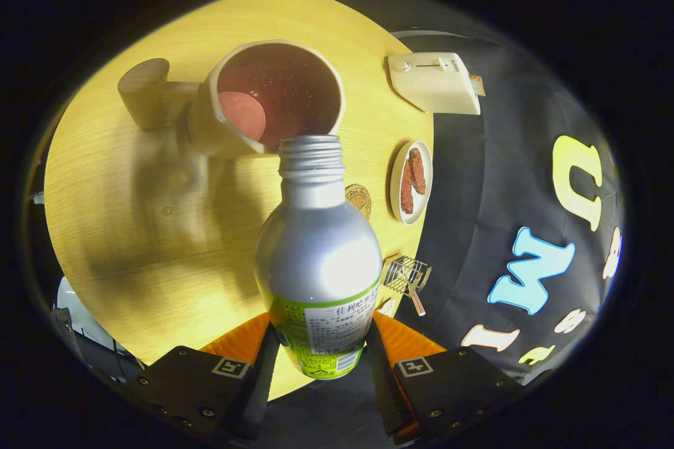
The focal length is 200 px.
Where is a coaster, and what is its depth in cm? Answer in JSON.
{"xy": [359, 198], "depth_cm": 31.1}
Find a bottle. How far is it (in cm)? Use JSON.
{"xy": [318, 262], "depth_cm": 7.3}
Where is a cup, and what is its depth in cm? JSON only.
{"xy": [268, 100], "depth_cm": 14.5}
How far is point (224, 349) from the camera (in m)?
0.082
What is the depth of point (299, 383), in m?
0.393
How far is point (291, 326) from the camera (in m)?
0.088
